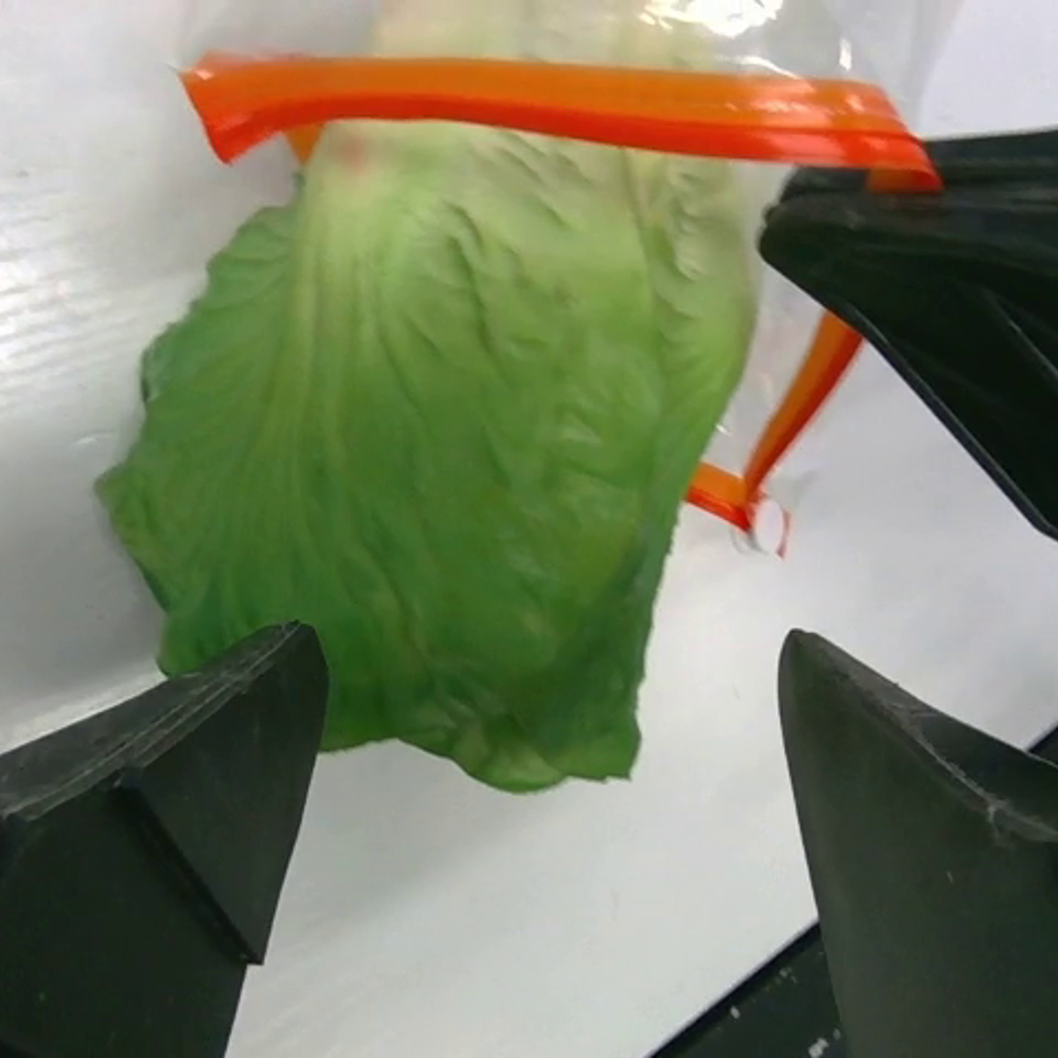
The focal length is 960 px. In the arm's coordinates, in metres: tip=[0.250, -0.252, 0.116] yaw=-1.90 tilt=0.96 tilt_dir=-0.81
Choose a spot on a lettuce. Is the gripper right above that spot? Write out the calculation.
Lettuce: pixel (446, 419)
Spot straight below the gripper: (528, 640)
Error right in the picture ~ -0.008 m
Error up in the picture ~ 0.035 m
Picture right, in the arm's axes = (cos(yaw), sin(yaw)) = (cos(-1.90), sin(-1.90)) = (-0.323, -0.946)
Picture up, in the arm's axes = (-sin(yaw), cos(yaw)) = (0.946, -0.323)
Move = error right * picture right + error up * picture up = -0.008 * (-0.323, -0.946) + 0.035 * (0.946, -0.323) = (0.036, -0.004) m
Goal = tip + move = (0.250, -0.252) + (0.036, -0.004) = (0.286, -0.256) m
Length of the move = sqrt(0.036**2 + (-0.004)**2) = 0.036 m
Lined up (within 0.02 m)? 0.036 >= 0.02, so no
